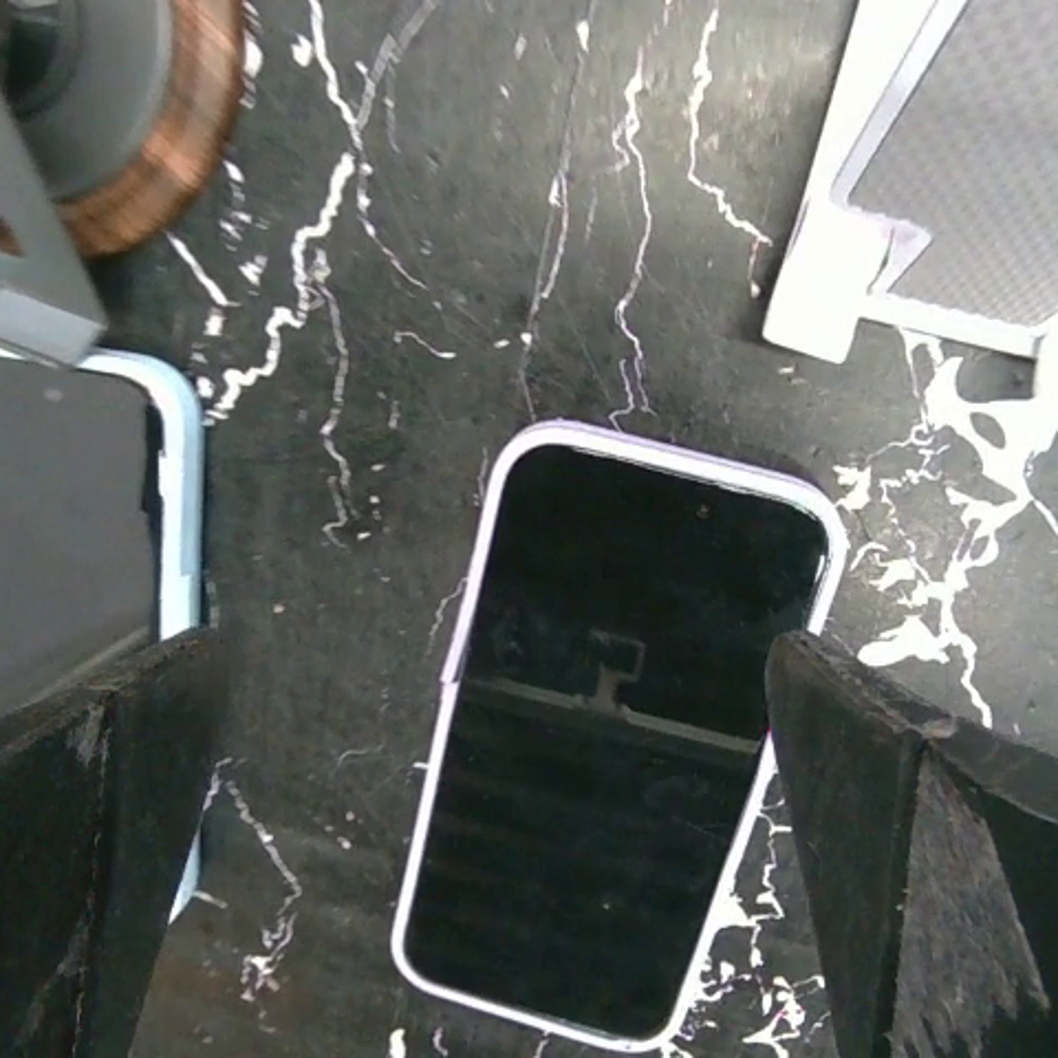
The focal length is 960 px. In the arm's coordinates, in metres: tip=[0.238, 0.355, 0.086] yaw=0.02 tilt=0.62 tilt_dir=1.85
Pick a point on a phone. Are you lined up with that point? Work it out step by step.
Phone: at (662, 552)
Going straight down, the gripper lands at: (552, 547)
Error right in the picture: about 0.023 m
Error up in the picture: about 0.000 m
Picture right, in the arm's axes = (cos(yaw), sin(yaw)) = (cos(0.02), sin(0.02)) = (1.000, 0.020)
Picture up, in the arm's axes = (-sin(yaw), cos(yaw)) = (-0.020, 1.000)
Move = error right * picture right + error up * picture up = 0.023 * (1.000, 0.020) + 0.000 * (-0.020, 1.000) = (0.023, 0.000) m
New position = tip + move = (0.238, 0.355) + (0.023, 0.000) = (0.261, 0.355) m
Distance to move = sqrt(0.023^2 + 0.000^2) = 0.023 m
Lined up (within 0.02 m)? 0.023 >= 0.02, so no
